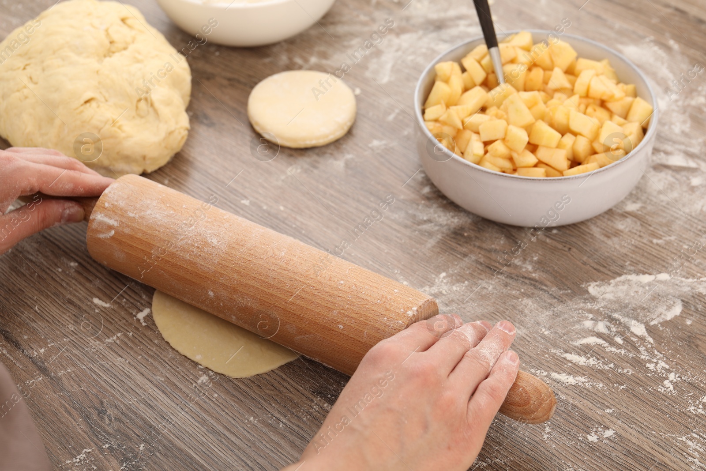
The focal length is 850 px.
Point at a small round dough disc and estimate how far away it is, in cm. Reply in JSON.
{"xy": [215, 339], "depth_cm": 59.2}
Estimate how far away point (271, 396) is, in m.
0.569
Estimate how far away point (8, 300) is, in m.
0.613
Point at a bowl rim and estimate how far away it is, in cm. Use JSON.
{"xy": [557, 179], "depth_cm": 60.2}
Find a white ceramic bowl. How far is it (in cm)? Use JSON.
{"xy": [524, 188], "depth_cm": 61.1}
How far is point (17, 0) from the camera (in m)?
0.857
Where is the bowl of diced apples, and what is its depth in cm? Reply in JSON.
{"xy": [535, 127], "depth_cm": 62.6}
